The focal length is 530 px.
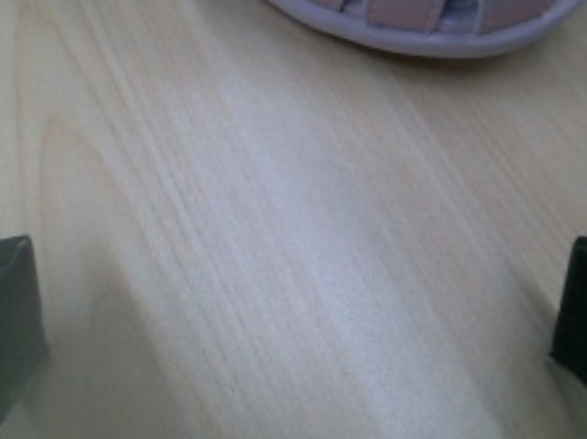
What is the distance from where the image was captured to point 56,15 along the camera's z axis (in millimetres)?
131

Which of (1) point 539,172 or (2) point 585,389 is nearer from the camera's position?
(2) point 585,389

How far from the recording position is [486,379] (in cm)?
9.6

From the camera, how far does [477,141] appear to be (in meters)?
0.12

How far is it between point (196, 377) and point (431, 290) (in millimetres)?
47

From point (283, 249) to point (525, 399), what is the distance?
51 mm

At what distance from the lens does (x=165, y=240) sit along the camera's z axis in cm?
10.5

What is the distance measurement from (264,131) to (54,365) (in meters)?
0.07

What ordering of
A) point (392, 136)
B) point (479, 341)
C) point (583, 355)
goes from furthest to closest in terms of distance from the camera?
point (392, 136), point (479, 341), point (583, 355)

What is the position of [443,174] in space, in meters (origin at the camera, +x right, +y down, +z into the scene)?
(0.032, -0.010, 0.116)

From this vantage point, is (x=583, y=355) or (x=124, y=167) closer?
(x=583, y=355)

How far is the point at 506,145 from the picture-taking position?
12.0 cm

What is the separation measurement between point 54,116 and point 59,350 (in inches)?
2.15

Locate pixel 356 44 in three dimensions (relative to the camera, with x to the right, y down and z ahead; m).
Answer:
(0.015, -0.043, 0.132)

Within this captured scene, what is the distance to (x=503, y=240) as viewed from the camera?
0.11 m

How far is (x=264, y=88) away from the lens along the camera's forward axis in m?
0.12

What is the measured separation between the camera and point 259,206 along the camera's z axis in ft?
0.36

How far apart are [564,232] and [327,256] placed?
49 mm

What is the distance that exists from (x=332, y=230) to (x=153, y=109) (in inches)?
1.97

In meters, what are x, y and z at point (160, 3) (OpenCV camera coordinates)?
(-0.035, -0.057, 0.135)

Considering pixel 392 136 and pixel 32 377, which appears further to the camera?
pixel 392 136

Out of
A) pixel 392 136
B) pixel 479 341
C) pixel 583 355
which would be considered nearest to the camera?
pixel 583 355

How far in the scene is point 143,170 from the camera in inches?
4.41
